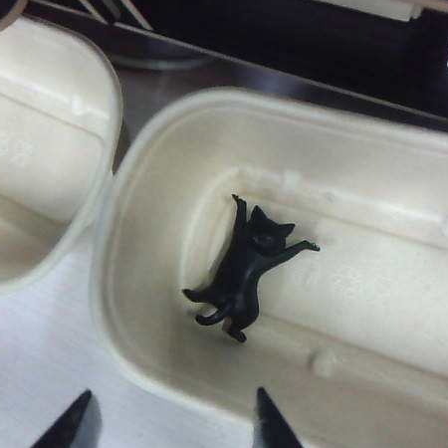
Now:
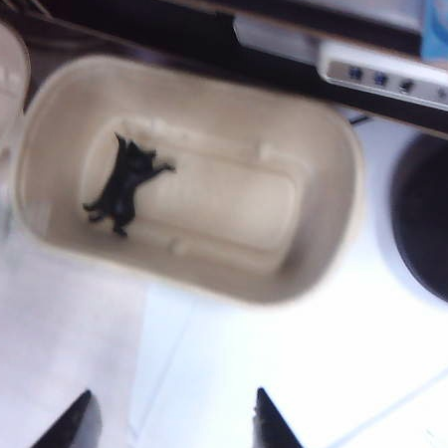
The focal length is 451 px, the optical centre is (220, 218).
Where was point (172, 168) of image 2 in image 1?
[314, 246]
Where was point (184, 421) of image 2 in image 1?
out of view
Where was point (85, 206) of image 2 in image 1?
[186, 292]
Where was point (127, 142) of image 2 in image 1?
[250, 208]
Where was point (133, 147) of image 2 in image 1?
[259, 216]
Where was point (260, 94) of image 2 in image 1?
out of view
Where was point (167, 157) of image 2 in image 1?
[304, 228]
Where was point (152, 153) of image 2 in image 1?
[287, 227]
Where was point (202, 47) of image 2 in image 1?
[384, 73]
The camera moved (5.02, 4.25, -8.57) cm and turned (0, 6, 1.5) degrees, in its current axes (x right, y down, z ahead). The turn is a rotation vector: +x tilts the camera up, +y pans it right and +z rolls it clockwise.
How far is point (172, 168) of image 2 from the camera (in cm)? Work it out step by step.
Same point in image 1: (314, 246)
Lens distortion: small
Corrected for the turn = (314, 246) rotated by (0, -6, -1.5) degrees = (266, 244)
Shift in x = 266 − 172 = 94 px
Pixels from centre = 266 − 220 = 46 px
Depth = (focal length × move right − pixels from centre × move ahead) ÷ shift = (451 × 5.02 − 46 × (-8.57)) ÷ 94 = (2264.02 − (-394.22)) ÷ 94 = 2658.24 ÷ 94 = 28.3 cm
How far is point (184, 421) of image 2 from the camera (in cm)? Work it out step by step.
Same point in image 1: out of view, so can't triangulate
Depth ≈ 27.1 cm
